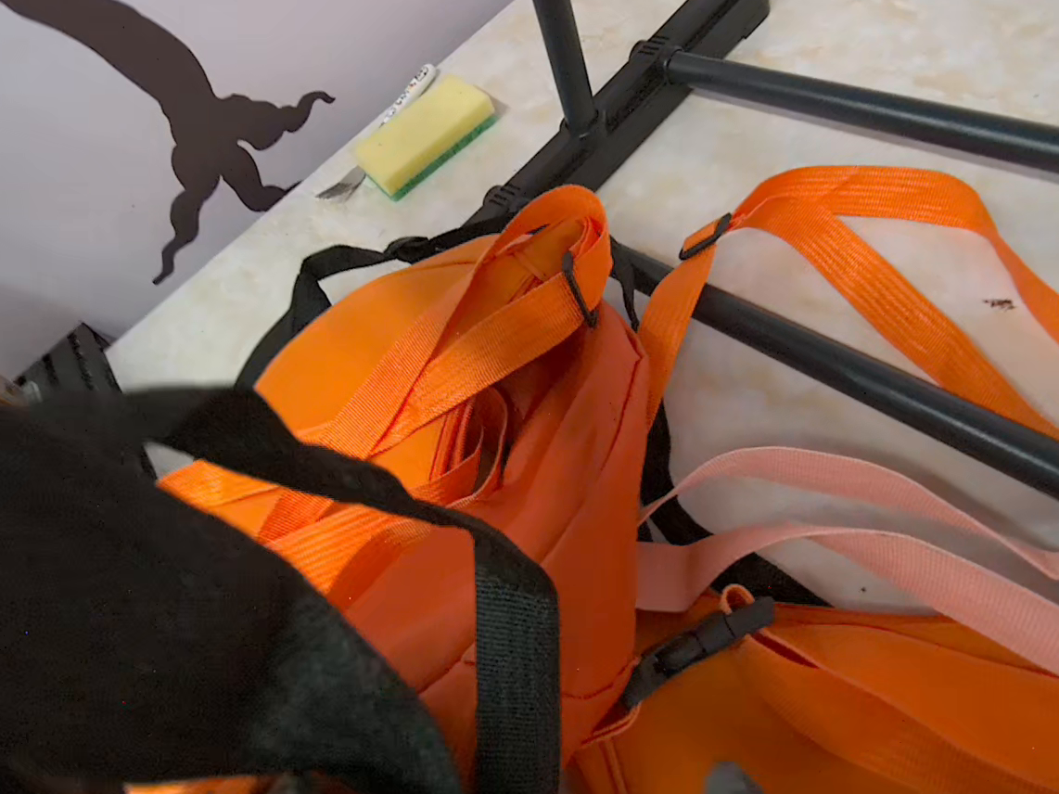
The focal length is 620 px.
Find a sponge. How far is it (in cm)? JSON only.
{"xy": [451, 114], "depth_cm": 53.7}
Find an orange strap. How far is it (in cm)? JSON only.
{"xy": [908, 323], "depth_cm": 31.3}
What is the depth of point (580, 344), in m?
0.291
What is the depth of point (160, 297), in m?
0.653
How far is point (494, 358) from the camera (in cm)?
29.2
